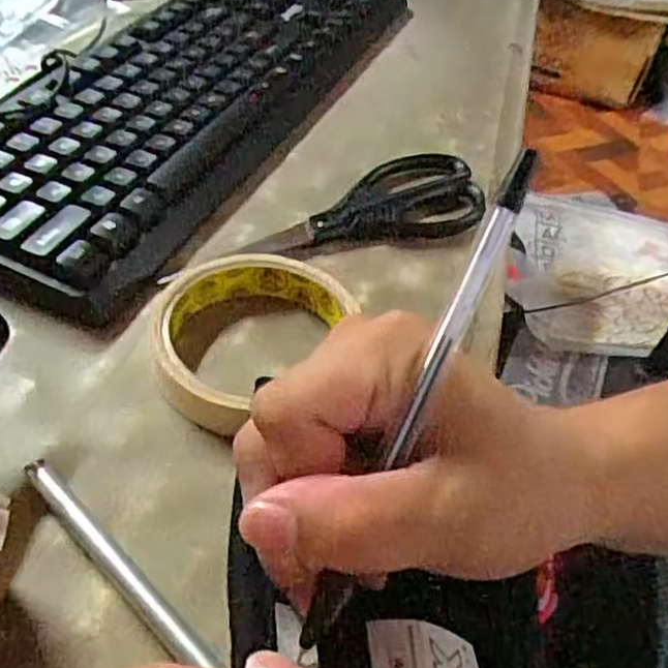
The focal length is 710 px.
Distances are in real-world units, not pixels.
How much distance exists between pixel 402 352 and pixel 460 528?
1.76 inches

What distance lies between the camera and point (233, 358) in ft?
1.026

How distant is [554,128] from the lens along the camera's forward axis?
2.281m

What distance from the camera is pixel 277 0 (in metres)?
0.530

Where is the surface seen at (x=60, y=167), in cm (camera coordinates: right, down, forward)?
(-13.9, -8.5, 34.8)

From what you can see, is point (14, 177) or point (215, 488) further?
point (14, 177)

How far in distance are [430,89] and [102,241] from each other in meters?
0.306

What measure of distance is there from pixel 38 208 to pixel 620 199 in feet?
6.700

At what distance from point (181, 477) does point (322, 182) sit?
218mm

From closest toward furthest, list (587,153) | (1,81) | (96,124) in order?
(96,124) < (1,81) < (587,153)

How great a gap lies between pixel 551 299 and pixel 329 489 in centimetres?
150.6

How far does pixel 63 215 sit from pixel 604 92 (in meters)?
2.506

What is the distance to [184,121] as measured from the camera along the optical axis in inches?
15.59

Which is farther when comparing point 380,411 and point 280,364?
point 280,364

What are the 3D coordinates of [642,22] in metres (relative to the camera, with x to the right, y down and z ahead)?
(1.042, -1.055, 2.404)

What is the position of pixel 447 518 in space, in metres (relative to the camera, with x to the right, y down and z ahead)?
(0.027, 0.044, 0.175)

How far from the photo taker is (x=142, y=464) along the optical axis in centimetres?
26.8

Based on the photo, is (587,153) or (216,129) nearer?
(216,129)

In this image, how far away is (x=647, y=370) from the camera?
51.96 inches

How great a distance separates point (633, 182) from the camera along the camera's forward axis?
84.60 inches

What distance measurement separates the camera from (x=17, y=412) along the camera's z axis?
0.904 feet

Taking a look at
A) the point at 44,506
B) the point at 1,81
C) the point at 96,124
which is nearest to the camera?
the point at 44,506

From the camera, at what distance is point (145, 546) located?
0.798ft
